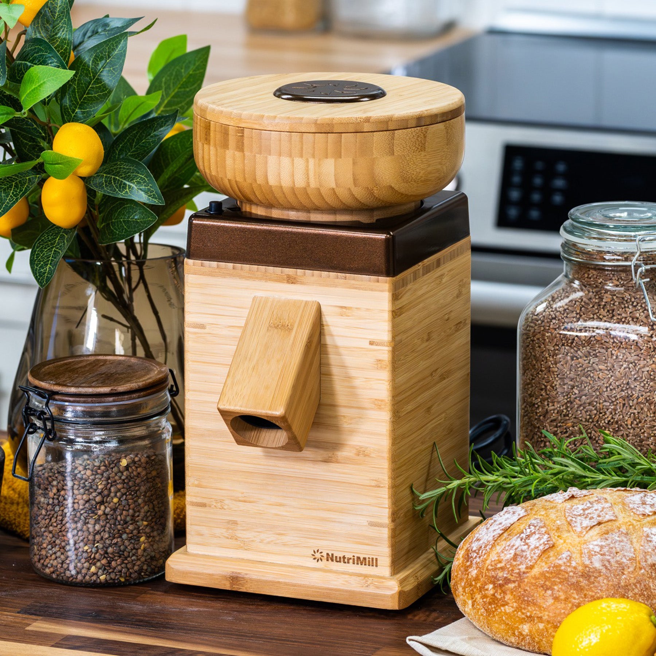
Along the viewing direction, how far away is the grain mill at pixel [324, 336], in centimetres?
I'd estimate 115 cm.
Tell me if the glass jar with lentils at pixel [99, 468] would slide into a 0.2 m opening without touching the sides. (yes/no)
Yes.
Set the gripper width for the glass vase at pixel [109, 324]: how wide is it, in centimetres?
About 17 cm, judging by the image.
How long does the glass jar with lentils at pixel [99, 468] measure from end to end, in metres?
Best guess, 0.16 m.
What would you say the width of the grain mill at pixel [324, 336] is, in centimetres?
Around 19 cm across.
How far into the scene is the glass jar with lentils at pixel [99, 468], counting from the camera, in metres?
It's 1.20 m away.
